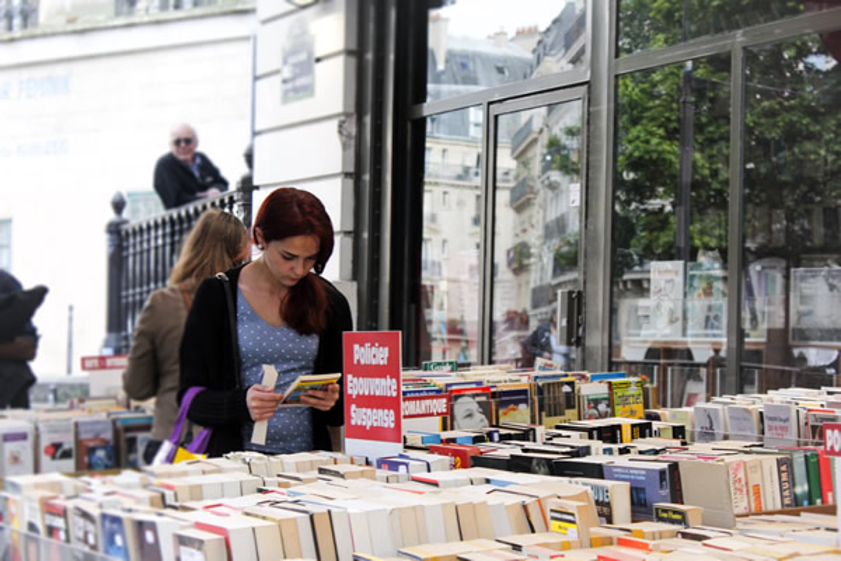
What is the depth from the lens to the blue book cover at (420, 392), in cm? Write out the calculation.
Edge pixels: (401, 391), (443, 391)
Actual size parallel to the image plane ≈ 14.3 cm
Size in pixels = 443 - 401 = 42 px
Focal length ≈ 1090 px
Depth = focal length · actual size / size in pixels = 1090 · 14.3 / 42 = 371.1 cm
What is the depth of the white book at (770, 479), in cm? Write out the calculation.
Edge pixels: (768, 455), (774, 509)
Actual size parallel to the image plane ≈ 16.2 cm
Size in pixels = √((774 - 768)² + (509 - 455)²) = 54 px
Depth = focal length · actual size / size in pixels = 1090 · 16.2 / 54 = 327.0 cm
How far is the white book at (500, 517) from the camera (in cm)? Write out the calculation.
Edge pixels: (494, 497), (503, 536)
Actual size parallel to the image plane ≈ 9.2 cm
Size in pixels = √((503 - 494)² + (536 - 497)²) = 40 px
Depth = focal length · actual size / size in pixels = 1090 · 9.2 / 40 = 250.7 cm
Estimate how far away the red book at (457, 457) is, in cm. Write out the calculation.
Edge pixels: (428, 448), (481, 454)
Actual size parallel to the image plane ≈ 15.9 cm
Size in pixels = √((481 - 428)² + (454 - 448)²) = 53 px
Depth = focal length · actual size / size in pixels = 1090 · 15.9 / 53 = 327.0 cm
